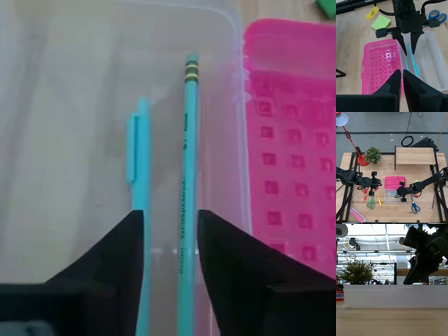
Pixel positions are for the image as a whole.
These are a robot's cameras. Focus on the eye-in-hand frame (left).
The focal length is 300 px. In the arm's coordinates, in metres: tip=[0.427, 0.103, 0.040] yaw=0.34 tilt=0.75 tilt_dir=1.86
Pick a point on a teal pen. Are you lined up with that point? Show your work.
Teal pen: pixel (135, 149)
Going straight down, the gripper lands at: (156, 240)
Gap right in the picture ≈ -0.011 m
Gap up in the picture ≈ 0.046 m
Picture right, in the arm's axes = (cos(yaw), sin(yaw)) = (cos(0.34), sin(0.34)) = (0.943, 0.333)
Picture up, in the arm's axes = (-sin(yaw), cos(yaw)) = (-0.333, 0.943)
Move = gap right × picture right + gap up × picture up = -0.011 × (0.943, 0.333) + 0.046 × (-0.333, 0.943) = (-0.026, 0.040) m
New position = tip + move = (0.427, 0.103) + (-0.026, 0.040) = (0.401, 0.143) m
Distance to move = √((-0.026)² + 0.040²) = 0.048 m
Lined up (within 0.02 m)? 0.048 ≥ 0.02, so no
